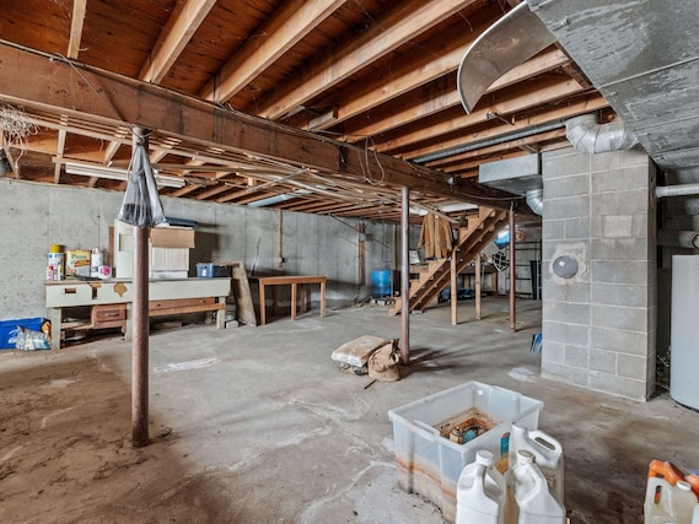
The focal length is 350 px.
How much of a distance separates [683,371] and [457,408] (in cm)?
190

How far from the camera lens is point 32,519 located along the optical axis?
4.53 feet

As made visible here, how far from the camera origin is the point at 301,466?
175 centimetres

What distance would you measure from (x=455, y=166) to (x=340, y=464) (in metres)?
3.28

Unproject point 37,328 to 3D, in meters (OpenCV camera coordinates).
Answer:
(-3.73, 0.79, 4.08)

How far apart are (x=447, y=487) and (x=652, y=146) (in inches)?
95.0

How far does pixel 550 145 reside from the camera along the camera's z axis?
318cm

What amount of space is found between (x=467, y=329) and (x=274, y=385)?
3.26 meters

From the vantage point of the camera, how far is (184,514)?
1.43 m

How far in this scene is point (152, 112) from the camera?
6.30 ft

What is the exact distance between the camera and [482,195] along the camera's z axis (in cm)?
462

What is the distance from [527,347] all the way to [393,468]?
2.99 meters

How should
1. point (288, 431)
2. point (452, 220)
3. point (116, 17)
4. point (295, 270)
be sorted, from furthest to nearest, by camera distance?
point (295, 270) → point (452, 220) → point (288, 431) → point (116, 17)

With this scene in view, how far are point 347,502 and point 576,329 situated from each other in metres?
2.47

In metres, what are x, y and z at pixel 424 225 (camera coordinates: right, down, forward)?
(1.27, -0.63, 5.92)

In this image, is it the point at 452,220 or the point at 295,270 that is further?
the point at 295,270

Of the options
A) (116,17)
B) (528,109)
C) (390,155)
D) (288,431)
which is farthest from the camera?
(390,155)

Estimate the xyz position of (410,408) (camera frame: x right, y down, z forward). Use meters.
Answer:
(0.29, 0.68, 1.63)

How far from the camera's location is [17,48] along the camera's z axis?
153 centimetres

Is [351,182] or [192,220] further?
[192,220]

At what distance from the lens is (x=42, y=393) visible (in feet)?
8.65

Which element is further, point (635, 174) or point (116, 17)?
point (635, 174)

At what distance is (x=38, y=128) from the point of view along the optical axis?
2831 mm
